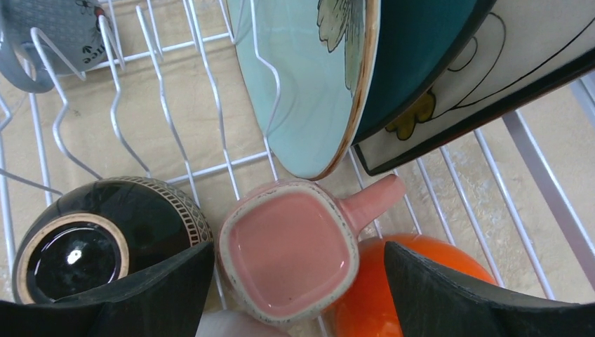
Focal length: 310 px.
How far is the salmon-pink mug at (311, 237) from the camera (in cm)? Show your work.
Physical span ≈ 5.3 cm
Edge pixels: (243, 198), (358, 265)
Span in pixels = sqrt((358 - 243)^2 + (265 - 198)^2) = 133 px
Depth = focal length * physical span / span in pixels = 310 * 5.3 / 133 = 12.4 cm
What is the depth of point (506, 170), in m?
0.266
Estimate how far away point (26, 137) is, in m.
0.252
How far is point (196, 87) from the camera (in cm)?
26.7
